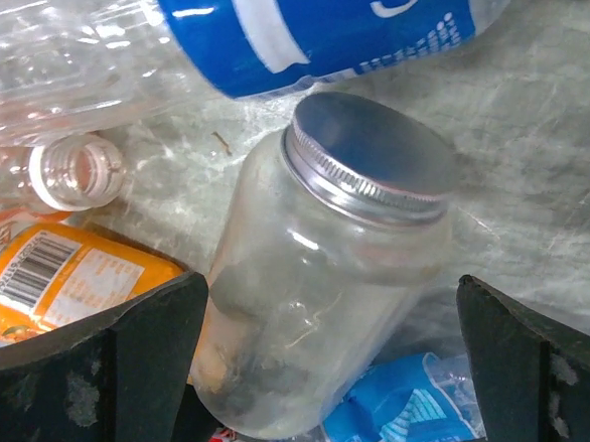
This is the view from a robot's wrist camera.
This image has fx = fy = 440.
Turn the picture upside down. Is the bottle @ (62, 60) now to the right or left of the metal lid? Right
Viewed in portrait after a clockwise quarter-turn, does the bottle @ (62, 60) lie toward the top or bottom? Top
If the robot collected items in top-down order as shown in the photo, which of the metal lid or the bottle @ (62, 60) would be collected later? The metal lid
